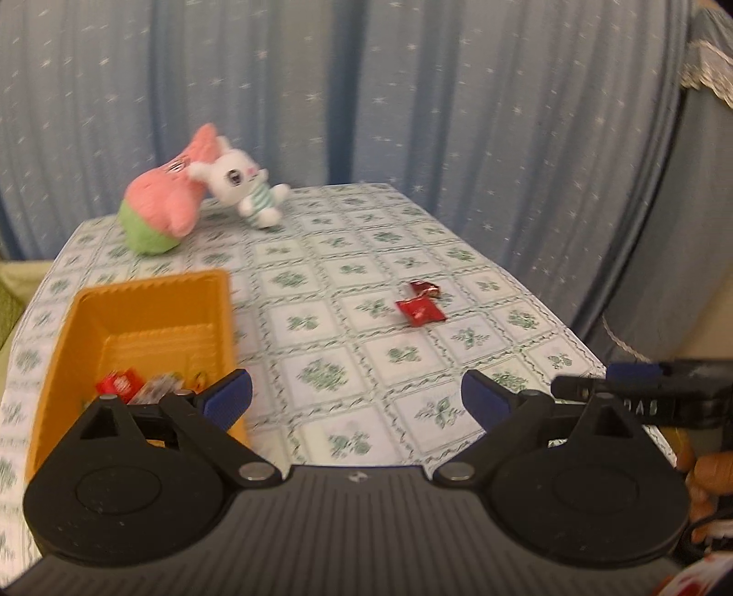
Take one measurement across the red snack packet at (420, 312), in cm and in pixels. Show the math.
Real size ≈ 3.7 cm
Edge pixels: (417, 296), (423, 324)
Apparent size = √((423 - 417)² + (324 - 296)²) = 29 px
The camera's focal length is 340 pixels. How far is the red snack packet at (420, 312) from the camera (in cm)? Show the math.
Distance from the camera = focal length × real size / apparent size = 340 × 3.7 / 29 = 43.4 cm
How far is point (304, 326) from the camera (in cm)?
42.1
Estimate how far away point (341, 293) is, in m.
0.475
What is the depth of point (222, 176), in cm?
51.7
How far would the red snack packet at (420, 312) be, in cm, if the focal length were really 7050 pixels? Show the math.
Distance from the camera = focal length × real size / apparent size = 7050 × 3.7 / 29 = 899.5 cm
